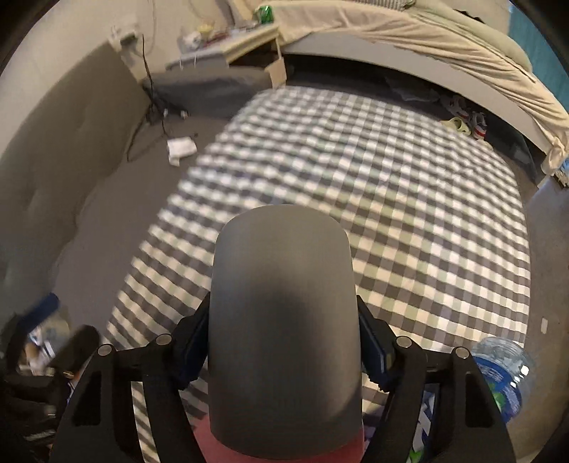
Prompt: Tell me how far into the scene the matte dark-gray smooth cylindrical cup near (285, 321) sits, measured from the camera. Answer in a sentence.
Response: Measured from the camera, the matte dark-gray smooth cylindrical cup near (285, 321) is 72 mm away.

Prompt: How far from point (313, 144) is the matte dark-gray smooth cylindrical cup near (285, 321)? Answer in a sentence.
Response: The matte dark-gray smooth cylindrical cup near (285, 321) and point (313, 144) sit about 185 mm from each other.

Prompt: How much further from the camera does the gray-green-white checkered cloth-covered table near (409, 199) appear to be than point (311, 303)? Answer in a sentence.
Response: Taking point (311, 303) as the reference, the gray-green-white checkered cloth-covered table near (409, 199) is farther away by 92 mm.

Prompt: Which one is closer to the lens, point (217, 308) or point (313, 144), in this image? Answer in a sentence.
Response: Between point (217, 308) and point (313, 144), the one more in the foreground is point (217, 308).

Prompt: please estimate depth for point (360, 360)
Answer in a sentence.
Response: Point (360, 360) is at a depth of 77 mm.

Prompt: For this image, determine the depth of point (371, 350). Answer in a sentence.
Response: From the lens, point (371, 350) is about 75 mm away.

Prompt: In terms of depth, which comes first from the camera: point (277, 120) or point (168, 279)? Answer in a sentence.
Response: Checking point (277, 120) against point (168, 279), the one with less depth is point (168, 279).

